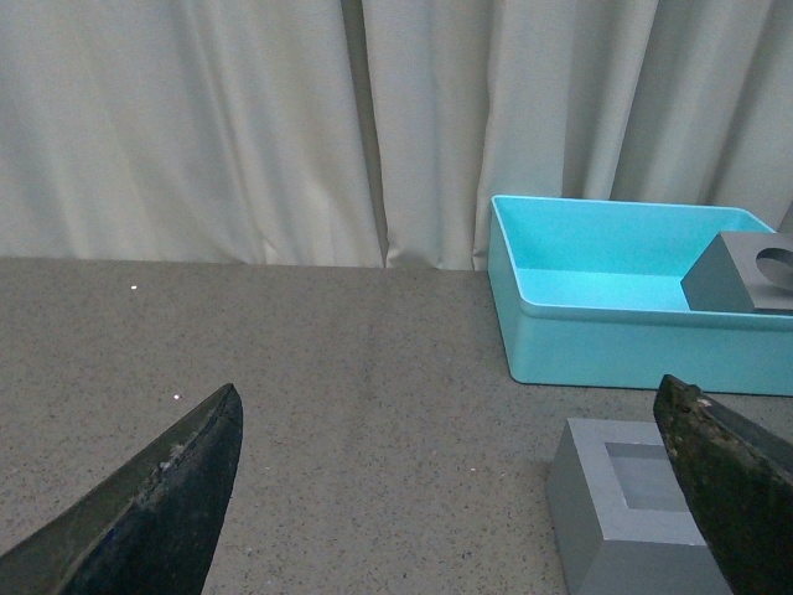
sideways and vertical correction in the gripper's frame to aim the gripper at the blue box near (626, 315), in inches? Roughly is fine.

In the gripper's frame, pointing the fingers straight at the blue box near (626, 315) calls for a shift of 7 inches to the right and 6 inches down.

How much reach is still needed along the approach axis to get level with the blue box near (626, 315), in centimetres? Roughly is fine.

To be level with the blue box near (626, 315), the gripper must still advance 28 centimetres.

